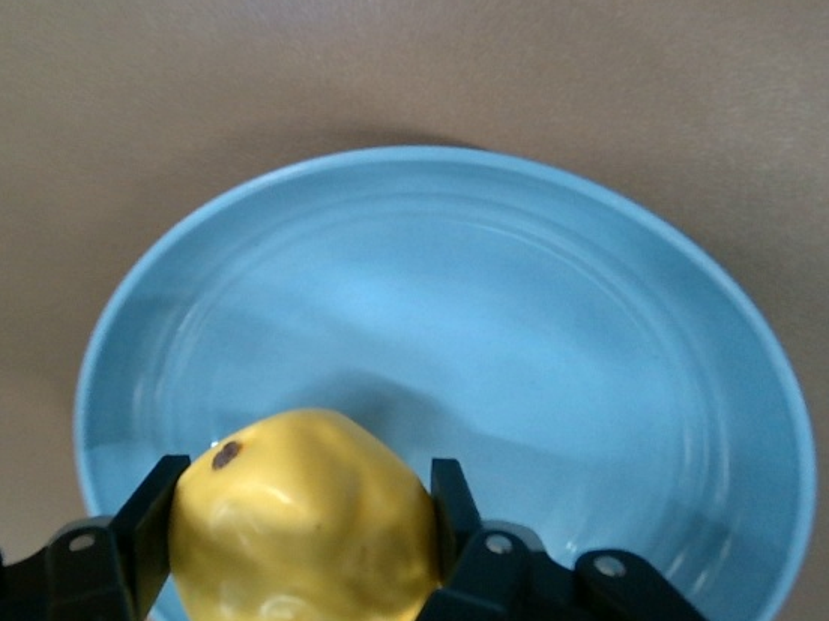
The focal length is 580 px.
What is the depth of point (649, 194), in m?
0.152
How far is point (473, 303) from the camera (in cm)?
16.1
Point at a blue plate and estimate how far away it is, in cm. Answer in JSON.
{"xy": [506, 318], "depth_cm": 16.1}
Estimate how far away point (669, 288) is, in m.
0.146
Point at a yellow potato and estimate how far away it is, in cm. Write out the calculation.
Pixel: (304, 525)
Edges: (171, 519), (433, 519)
Size in pixels = 433 - 171 = 262 px
True size ≈ 6.2 cm
Depth = focal length * true size / size in pixels = 580 * 6.2 / 262 = 13.7 cm
